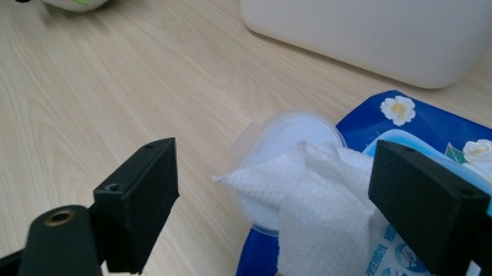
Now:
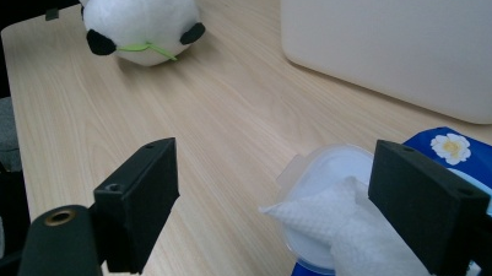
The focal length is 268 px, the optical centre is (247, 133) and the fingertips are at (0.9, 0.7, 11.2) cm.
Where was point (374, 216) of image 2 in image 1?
[323, 177]
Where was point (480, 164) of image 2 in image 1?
[423, 124]
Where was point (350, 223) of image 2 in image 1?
[301, 186]
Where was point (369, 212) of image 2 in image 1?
[319, 174]
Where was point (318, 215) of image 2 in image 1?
[270, 180]
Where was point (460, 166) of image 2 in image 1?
[406, 126]
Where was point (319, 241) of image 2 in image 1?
[271, 205]
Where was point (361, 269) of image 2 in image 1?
[307, 227]
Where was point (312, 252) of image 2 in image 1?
[265, 216]
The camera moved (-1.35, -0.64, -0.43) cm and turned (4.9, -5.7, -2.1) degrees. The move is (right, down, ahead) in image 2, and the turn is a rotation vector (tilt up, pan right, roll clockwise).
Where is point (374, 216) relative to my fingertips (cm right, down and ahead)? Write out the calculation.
Match in image 1: (323, 177)
Lens distortion: small
Corrected for the turn = (323, 177) rotated by (-4.9, 5.7, 2.1) degrees = (352, 206)
Shift in x = 352 - 374 = -22 px
Pixels from centre = 352 - 247 = 105 px
Depth = (focal length · move right - pixels from centre · move ahead) / shift = (268 · (-1.35) - 105 · (-0.43)) / (-22) = (-361.8 - (-45.15)) / (-22) = -316.65 / (-22) = 14.4 cm
Right of the camera = (x - centre x) · depth / focal length = (374 - 247) · 14.4 / 268 = 6.8 cm
Down from the camera = (y - centre y) · depth / focal length = (216 - 133) · 14.4 / 268 = 4.5 cm
From the fingertips = (right, down, depth) - fingertips = (6.8, 4.5, 14.4) - (0.9, 0.7, 11.2) = (5.9, 3.8, 3.2) cm
Between the fingers? no
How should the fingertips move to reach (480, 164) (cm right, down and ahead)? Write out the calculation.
Match in image 1: (423, 124)
Lens distortion: small
Corrected for the turn = (423, 124) rotated by (-4.9, 5.7, 2.1) degrees = (464, 155)
Shift in x = 464 - 480 = -16 px
Pixels from centre = 464 - 247 = 217 px
Depth = (focal length · move right - pixels from centre · move ahead) / shift = (268 · (-1.35) - 217 · (-0.43)) / (-16) = (-361.8 - (-93.31)) / (-16) = -268.49 / (-16) = 16.8 cm
Right of the camera ≈ 14.8 cm
Down from the camera ≈ 2.0 cm
From the fingertips = (right, down, depth) - fingertips = (14.8, 2.0, 16.8) - (0.9, 0.7, 11.2) = (13.9, 1.3, 5.6) cm
Between the fingers? no
